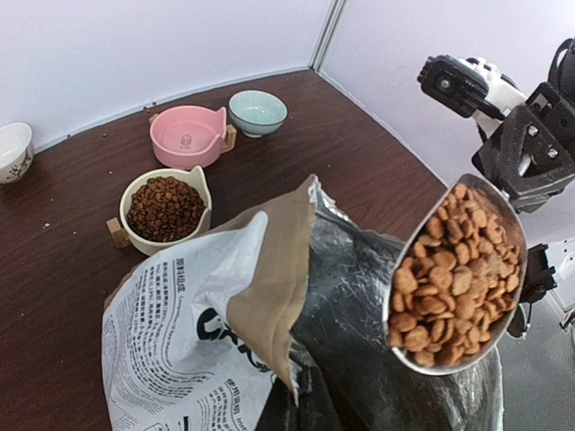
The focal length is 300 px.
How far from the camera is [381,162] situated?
2.083 ft

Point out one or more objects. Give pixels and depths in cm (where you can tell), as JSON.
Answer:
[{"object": "pink bowl", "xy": [187, 135], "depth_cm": 48.8}, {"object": "teal bowl", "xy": [258, 111], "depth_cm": 56.8}, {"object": "cream bowl", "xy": [163, 209], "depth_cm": 37.4}, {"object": "full scoop", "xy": [454, 279], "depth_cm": 9.8}, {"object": "small white bowl", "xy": [13, 148]}]

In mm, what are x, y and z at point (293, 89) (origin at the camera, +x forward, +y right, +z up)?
(709, -5, 339)

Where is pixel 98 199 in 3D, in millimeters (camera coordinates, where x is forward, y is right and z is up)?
(403, -307, 39)

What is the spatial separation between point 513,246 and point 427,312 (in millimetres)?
70

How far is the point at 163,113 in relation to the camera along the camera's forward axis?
0.461 m

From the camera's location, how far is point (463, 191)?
12.6 cm

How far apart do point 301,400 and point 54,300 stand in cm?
40.1

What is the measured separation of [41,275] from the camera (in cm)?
31.4

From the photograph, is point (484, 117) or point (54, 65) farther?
point (54, 65)

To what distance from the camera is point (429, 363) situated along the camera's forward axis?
0.089 metres

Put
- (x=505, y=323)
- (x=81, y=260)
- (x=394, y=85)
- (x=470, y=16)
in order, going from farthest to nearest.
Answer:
(x=394, y=85) → (x=470, y=16) → (x=81, y=260) → (x=505, y=323)

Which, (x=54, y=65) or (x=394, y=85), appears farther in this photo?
(x=394, y=85)

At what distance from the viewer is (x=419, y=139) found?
728 mm

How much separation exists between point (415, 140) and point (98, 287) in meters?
0.766

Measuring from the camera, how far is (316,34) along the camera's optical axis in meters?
0.738

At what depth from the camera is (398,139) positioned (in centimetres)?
75.3

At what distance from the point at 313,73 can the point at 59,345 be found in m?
0.848
